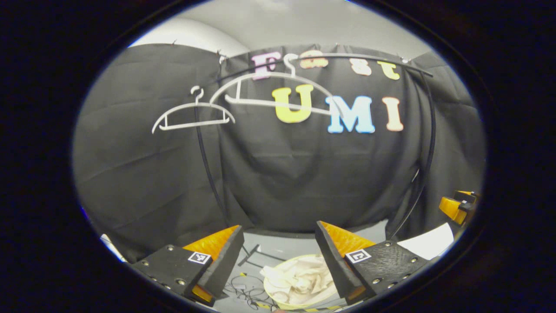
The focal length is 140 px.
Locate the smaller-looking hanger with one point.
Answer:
(193,115)

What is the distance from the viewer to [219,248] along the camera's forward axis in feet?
0.293

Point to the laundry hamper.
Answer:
(278, 299)

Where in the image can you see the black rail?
(330, 56)

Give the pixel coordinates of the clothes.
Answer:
(299, 278)

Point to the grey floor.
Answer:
(282, 243)

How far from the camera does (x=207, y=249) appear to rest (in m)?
0.082
